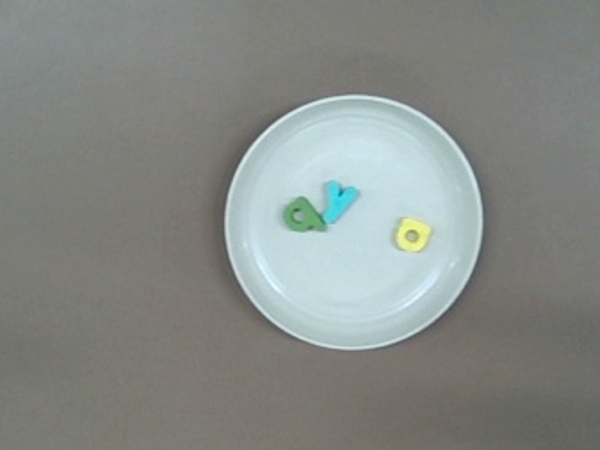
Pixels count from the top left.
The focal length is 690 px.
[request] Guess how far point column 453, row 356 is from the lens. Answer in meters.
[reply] 0.570 meters
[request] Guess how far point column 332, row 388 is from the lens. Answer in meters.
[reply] 0.578 meters
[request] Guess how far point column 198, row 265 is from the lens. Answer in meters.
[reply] 0.567 meters
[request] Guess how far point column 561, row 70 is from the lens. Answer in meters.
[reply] 0.535 meters
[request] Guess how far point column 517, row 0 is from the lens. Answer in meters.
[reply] 0.529 meters
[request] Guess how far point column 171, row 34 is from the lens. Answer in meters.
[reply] 0.542 meters
